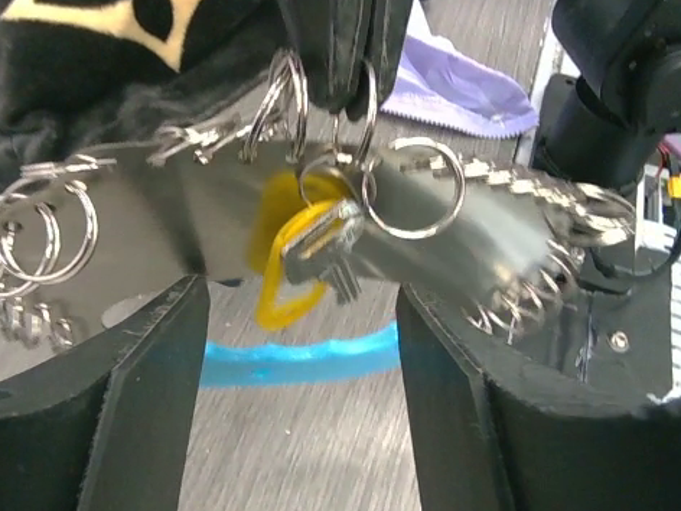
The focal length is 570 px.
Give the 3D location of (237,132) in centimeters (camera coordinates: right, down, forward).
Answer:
(-2.2, -2.6, 11.9)

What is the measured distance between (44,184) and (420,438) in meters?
0.10

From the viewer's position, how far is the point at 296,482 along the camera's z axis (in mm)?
266

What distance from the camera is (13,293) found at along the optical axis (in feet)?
0.40

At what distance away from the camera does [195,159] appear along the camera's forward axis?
121mm

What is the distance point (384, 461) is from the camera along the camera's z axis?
27.6 centimetres

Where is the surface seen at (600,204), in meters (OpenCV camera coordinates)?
(0.074, -0.015, 0.163)

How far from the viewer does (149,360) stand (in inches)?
3.67

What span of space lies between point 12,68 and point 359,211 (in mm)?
306

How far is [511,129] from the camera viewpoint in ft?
1.38

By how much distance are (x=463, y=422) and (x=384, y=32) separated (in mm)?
72

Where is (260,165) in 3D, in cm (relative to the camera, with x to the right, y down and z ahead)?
(-1.8, -2.0, 12.4)

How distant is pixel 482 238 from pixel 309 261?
0.05 meters

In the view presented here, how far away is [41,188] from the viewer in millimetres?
118

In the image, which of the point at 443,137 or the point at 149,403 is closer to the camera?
the point at 149,403

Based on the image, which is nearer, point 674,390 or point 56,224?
point 56,224

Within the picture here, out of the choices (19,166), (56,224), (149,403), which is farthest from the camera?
(19,166)

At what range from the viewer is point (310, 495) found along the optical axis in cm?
26.4

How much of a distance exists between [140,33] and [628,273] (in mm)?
343

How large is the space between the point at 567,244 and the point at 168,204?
110 mm

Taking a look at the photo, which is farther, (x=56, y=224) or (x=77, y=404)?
(x=56, y=224)

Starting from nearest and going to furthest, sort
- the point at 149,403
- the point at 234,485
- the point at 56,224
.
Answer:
the point at 149,403, the point at 56,224, the point at 234,485

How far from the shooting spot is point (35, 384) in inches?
3.02
